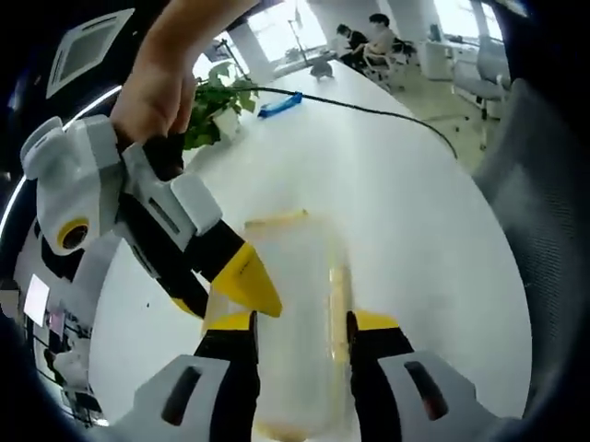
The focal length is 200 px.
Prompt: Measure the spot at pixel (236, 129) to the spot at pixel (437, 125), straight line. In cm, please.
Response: 184.9 centimeters.

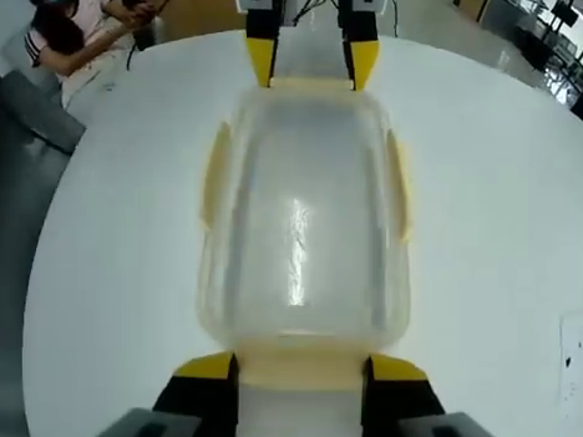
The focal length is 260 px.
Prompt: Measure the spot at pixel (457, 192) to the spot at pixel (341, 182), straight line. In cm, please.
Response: 12.6 centimeters.

